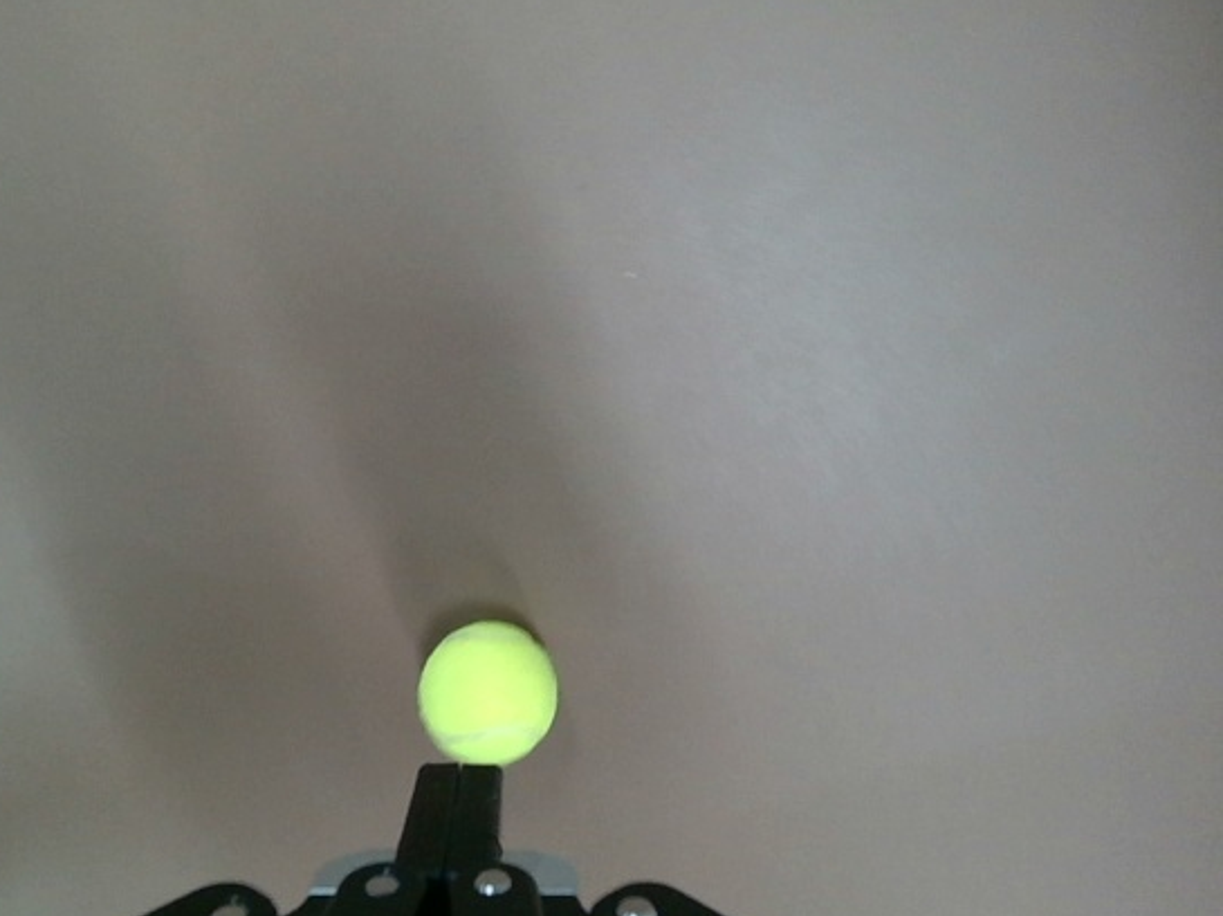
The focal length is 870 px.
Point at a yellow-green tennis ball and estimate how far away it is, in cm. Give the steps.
Position in the image: (488, 683)
Edge pixels: (421, 686), (557, 698)
Size in pixels = sqrt((557 - 421)^2 + (698 - 686)^2) = 137 px
Real size: about 6.0 cm
Depth = focal length * real size / size in pixels = 870 * 6.0 / 137 = 38.1 cm
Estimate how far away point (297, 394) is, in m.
0.408
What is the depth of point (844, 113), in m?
0.349
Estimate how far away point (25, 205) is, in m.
0.408
